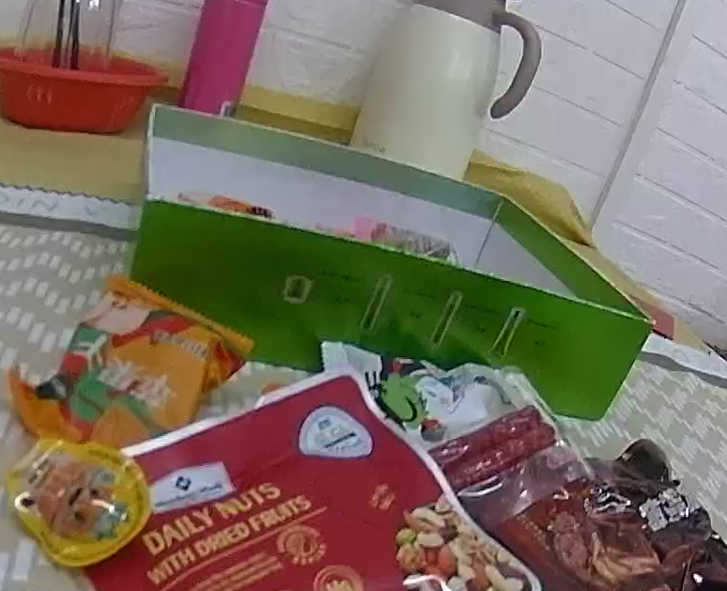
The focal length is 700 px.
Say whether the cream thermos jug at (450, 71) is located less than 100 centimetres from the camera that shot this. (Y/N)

Y.

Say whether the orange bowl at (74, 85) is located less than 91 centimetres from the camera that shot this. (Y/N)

Y.

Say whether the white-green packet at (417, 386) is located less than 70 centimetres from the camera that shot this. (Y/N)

Y.

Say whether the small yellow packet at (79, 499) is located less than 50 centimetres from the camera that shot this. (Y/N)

Y.

